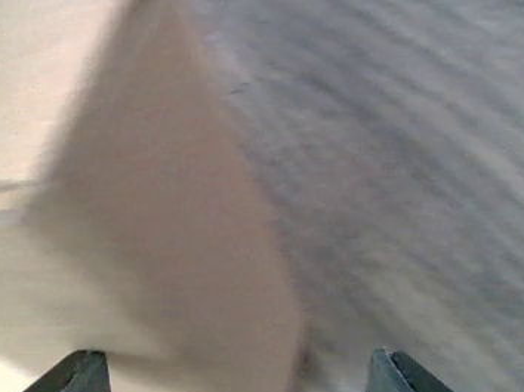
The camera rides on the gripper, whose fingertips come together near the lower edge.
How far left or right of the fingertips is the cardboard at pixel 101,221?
left: 1.6 cm
